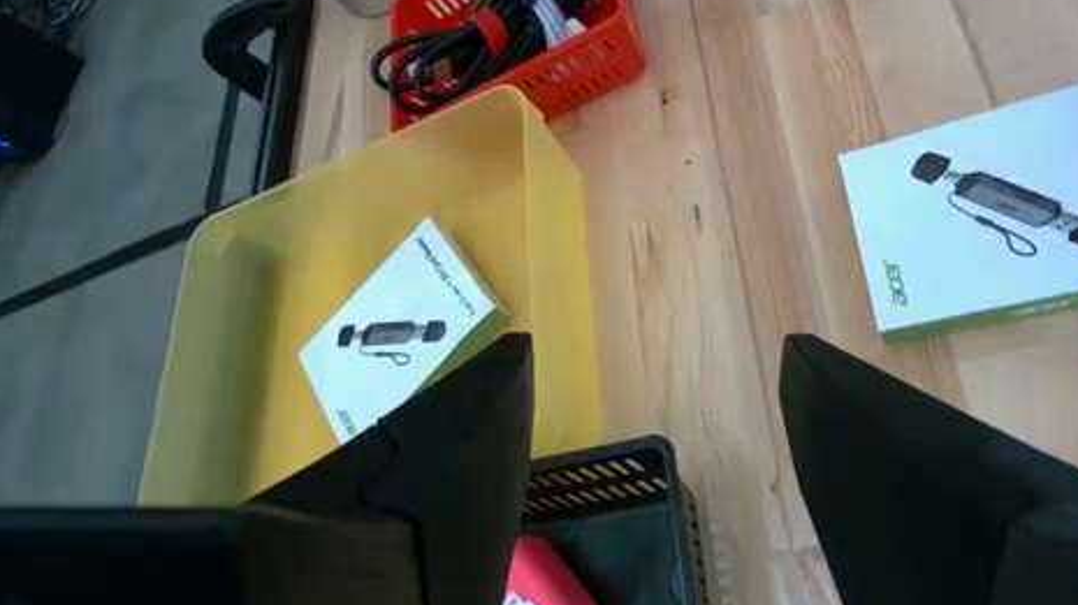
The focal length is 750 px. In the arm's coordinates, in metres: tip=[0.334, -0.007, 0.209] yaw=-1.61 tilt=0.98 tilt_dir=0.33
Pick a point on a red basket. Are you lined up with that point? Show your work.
Red basket: pixel (596, 61)
Spot straight below the gripper: (903, 556)
Error right in the picture ≈ -0.100 m
Error up in the picture ≈ 0.248 m
Picture right, in the arm's axes = (cos(yaw), sin(yaw)) = (cos(-1.61), sin(-1.61)) = (-0.039, -0.999)
Picture up, in the arm's axes = (-sin(yaw), cos(yaw)) = (0.999, -0.039)
Move = error right * picture right + error up * picture up = -0.100 * (-0.039, -0.999) + 0.248 * (0.999, -0.039) = (0.252, 0.090) m
New position = tip + move = (0.334, -0.007) + (0.252, 0.090) = (0.586, 0.083) m
Length of the move = sqrt(0.252^2 + 0.090^2) = 0.268 m
Lined up (within 0.02 m)? 0.268 >= 0.02, so no
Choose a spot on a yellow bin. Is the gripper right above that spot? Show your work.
Yellow bin: pixel (474, 170)
Spot straight below the gripper: (903, 556)
Error right in the picture ≈ -0.193 m
Error up in the picture ≈ 0.221 m
Picture right, in the arm's axes = (cos(yaw), sin(yaw)) = (cos(-1.61), sin(-1.61)) = (-0.039, -0.999)
Picture up, in the arm's axes = (-sin(yaw), cos(yaw)) = (0.999, -0.039)
Move = error right * picture right + error up * picture up = -0.193 * (-0.039, -0.999) + 0.221 * (0.999, -0.039) = (0.228, 0.184) m
New position = tip + move = (0.334, -0.007) + (0.228, 0.184) = (0.562, 0.177) m
Length of the move = sqrt(0.228^2 + 0.184^2) = 0.293 m
Lined up (within 0.02 m)? 0.293 >= 0.02, so no
